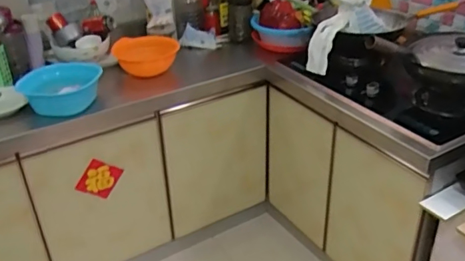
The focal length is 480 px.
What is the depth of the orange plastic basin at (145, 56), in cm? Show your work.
Edges: (110, 49), (179, 49)
Actual size ≈ 24.9 cm
Size in pixels = 179 - 110 = 69 px
Distance from the camera = focal length · actual size / size in pixels = 480 · 24.9 / 69 = 173.2 cm
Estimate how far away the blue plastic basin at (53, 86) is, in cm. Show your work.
Edges: (14, 87), (97, 87)
Actual size ≈ 26.4 cm
Size in pixels = 97 - 14 = 83 px
Distance from the camera = focal length · actual size / size in pixels = 480 · 26.4 / 83 = 152.7 cm
